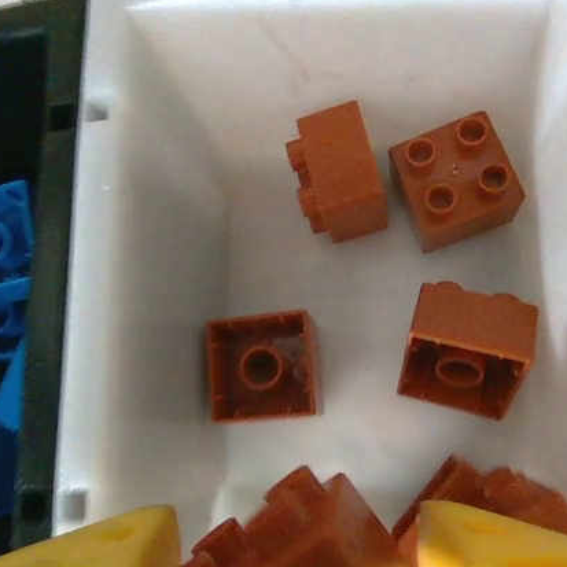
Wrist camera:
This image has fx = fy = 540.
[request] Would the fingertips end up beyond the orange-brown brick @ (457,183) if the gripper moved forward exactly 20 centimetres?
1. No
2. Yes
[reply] 2
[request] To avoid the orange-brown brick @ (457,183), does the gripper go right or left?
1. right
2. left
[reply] 2
